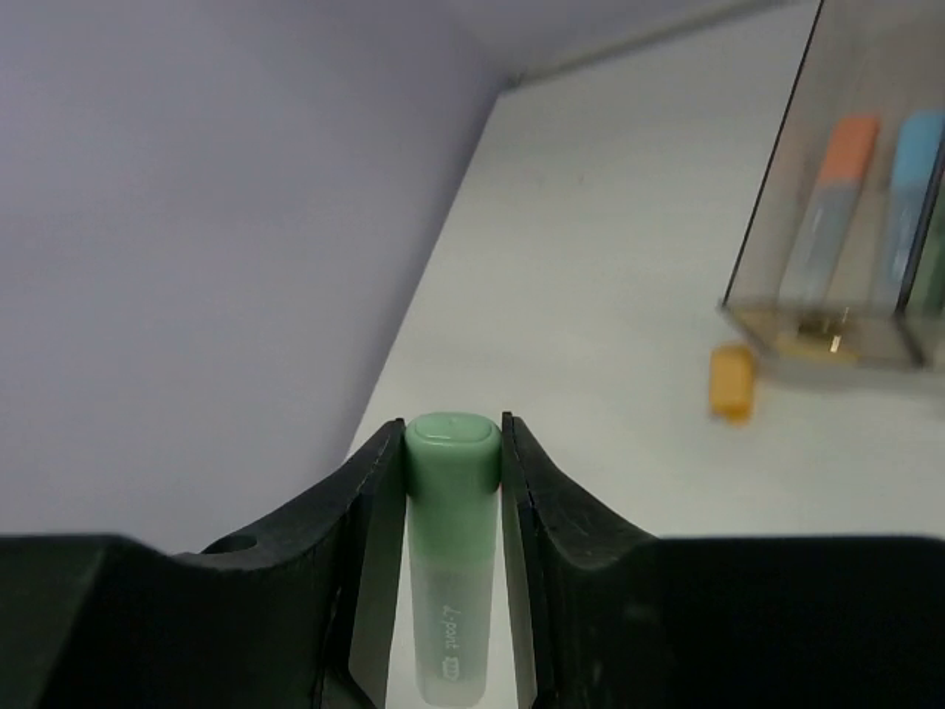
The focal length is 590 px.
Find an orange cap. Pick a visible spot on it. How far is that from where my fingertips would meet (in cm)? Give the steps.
Where the fingertips would meet: pixel (455, 434), depth ≈ 14.9 cm
Orange cap: pixel (848, 155), depth ≈ 33.2 cm
Forward = object depth - fingertip depth = 33.2 - 14.9 = 18.3 cm
Right of the fingertips ≈ 22.0 cm
Down from the fingertips ≈ -13.6 cm
Straight-line distance = √(forward² + right² + down²) = √(18.3² + 22.0² + (-13.6)²) = 31.7 cm
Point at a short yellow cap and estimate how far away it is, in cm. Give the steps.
Pixel: (733, 361)
Edges: (730, 422), (734, 343)
Size in the image = √((734 - 730)² + (422 - 343)²) = 79 px
Real size ≈ 4.7 cm
Distance from the camera = focal length · real size / size in the image = 590 · 4.7 / 79 = 35.1 cm
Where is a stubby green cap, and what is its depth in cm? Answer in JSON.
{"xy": [454, 449], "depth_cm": 14.0}
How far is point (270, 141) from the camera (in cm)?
54.3
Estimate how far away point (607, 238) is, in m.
0.469
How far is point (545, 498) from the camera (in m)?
0.093
